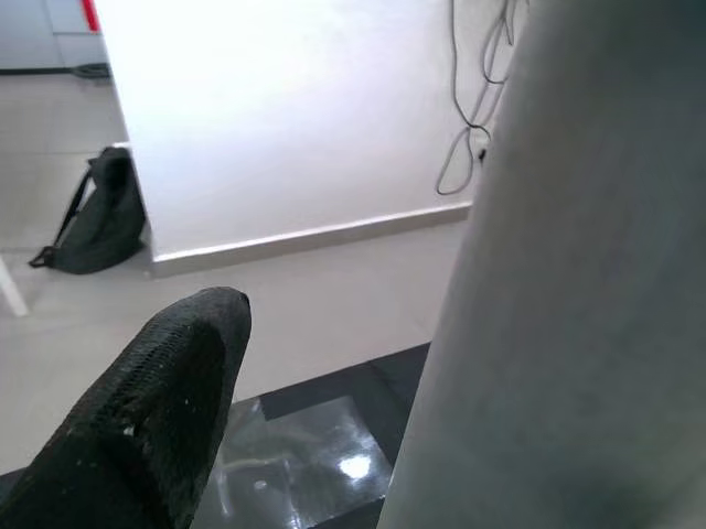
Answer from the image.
**Question:** How much distance separates the camera from the spot at 577,65?
**Answer:** Approx. 45 millimeters.

**Question:** How much distance separates the camera from the spot at 666,213?
**Answer:** Approx. 40 millimeters.

**Question:** How much distance separates the camera from the spot at 113,51?
**Answer:** Approx. 939 millimeters.

**Question:** How much distance separates the camera from the spot at 195,25?
**Answer:** Approx. 942 millimeters.

